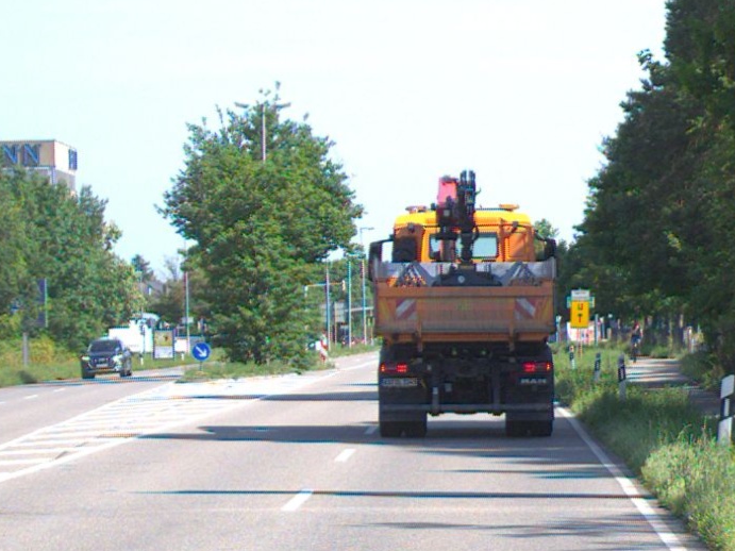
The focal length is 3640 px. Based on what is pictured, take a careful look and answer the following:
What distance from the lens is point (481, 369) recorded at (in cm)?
5057

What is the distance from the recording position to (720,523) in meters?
27.0

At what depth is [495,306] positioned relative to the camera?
49.7 metres

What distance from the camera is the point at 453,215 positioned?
55.3 m

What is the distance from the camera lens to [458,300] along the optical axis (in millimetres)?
49582

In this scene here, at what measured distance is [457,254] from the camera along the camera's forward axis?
5387 centimetres
